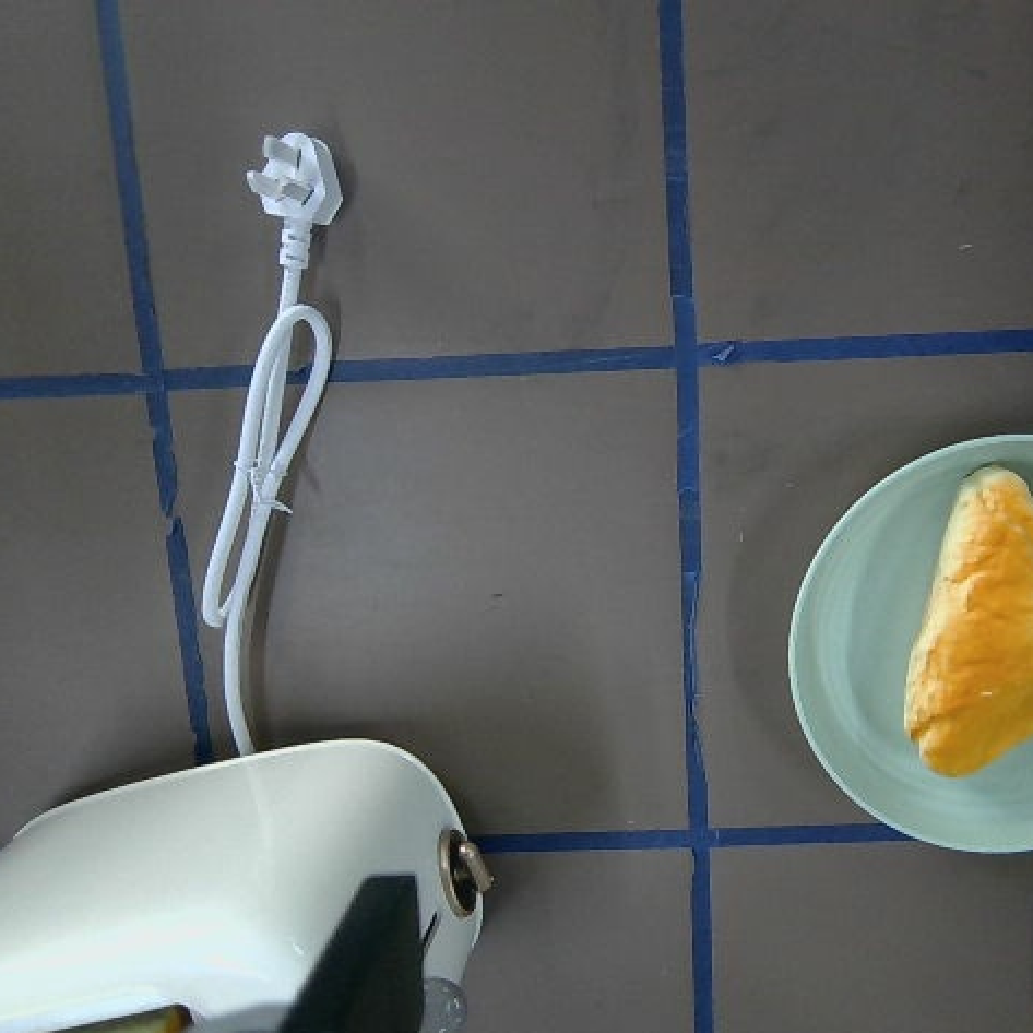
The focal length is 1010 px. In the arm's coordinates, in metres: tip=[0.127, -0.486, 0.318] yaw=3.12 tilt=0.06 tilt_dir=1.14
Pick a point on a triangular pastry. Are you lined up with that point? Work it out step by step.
Triangular pastry: pixel (1018, 643)
Where the gripper would land: (689, 550)
Error right in the picture: about 0.139 m
Error up in the picture: about -0.033 m
Picture right, in the arm's axes = (cos(yaw), sin(yaw)) = (cos(3.12), sin(3.12)) = (-1.000, 0.022)
Picture up, in the arm's axes = (-sin(yaw), cos(yaw)) = (-0.022, -1.000)
Move = error right * picture right + error up * picture up = 0.139 * (-1.000, 0.022) + (-0.033) * (-0.022, -1.000) = (-0.138, 0.036) m
Goal = tip + move = (0.127, -0.486) + (-0.138, 0.036) = (-0.011, -0.450) m
Distance to move = sqrt((-0.138)^2 + 0.036^2) = 0.143 m
Lined up (within 0.02 m)? 0.143 >= 0.02, so no
